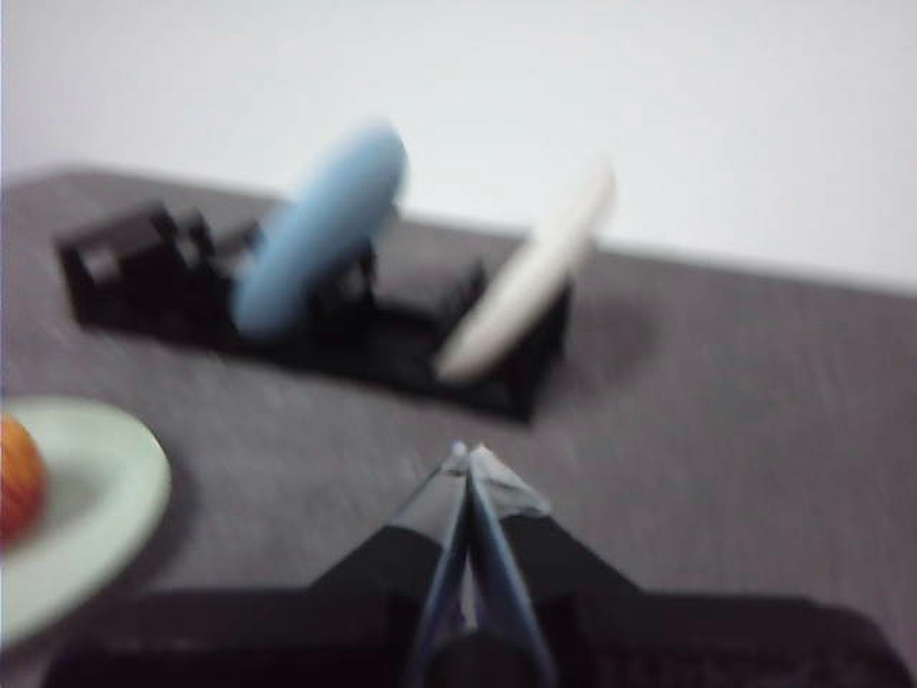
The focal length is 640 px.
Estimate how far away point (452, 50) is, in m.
0.754
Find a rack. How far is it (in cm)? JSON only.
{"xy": [159, 280], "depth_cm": 55.4}
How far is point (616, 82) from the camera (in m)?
0.716
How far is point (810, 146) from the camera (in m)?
0.684
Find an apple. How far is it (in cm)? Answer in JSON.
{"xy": [17, 480], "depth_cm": 32.5}
